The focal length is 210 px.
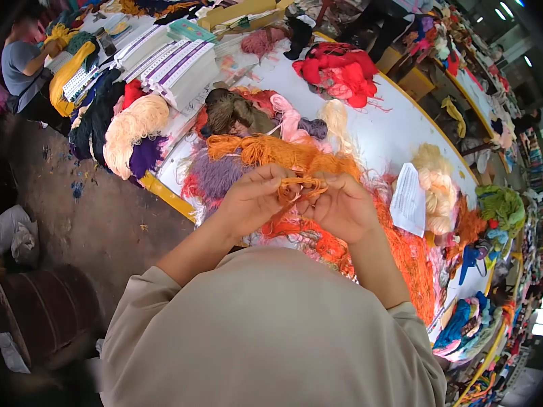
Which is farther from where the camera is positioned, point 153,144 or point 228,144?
point 153,144

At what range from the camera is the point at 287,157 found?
616 mm

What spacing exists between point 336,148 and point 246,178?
60.2cm

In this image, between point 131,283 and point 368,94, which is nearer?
point 131,283

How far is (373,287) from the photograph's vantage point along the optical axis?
11.64 inches

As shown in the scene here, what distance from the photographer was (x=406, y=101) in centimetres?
92.0

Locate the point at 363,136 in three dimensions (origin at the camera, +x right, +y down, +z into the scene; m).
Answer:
(0.411, -0.304, 0.840)

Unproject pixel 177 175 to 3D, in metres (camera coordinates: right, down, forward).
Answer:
(-0.342, -0.103, 0.704)

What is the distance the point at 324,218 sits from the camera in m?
0.319

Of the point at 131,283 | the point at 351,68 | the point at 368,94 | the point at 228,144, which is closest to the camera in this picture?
the point at 131,283

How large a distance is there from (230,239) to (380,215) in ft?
2.092

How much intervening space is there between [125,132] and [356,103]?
996mm

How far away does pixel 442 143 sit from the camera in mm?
937

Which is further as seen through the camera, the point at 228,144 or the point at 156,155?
the point at 156,155

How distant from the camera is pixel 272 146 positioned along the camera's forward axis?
0.583 meters

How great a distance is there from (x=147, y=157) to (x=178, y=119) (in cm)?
19.6

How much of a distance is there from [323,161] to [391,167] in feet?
1.253

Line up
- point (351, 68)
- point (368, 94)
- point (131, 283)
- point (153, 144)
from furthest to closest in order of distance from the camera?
point (368, 94)
point (351, 68)
point (153, 144)
point (131, 283)

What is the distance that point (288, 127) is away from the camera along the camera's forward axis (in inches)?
24.57

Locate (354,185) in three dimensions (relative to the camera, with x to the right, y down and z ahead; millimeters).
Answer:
(112, -25, 268)

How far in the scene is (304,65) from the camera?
781mm

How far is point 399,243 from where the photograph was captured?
0.742 metres

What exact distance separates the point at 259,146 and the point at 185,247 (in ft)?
1.195
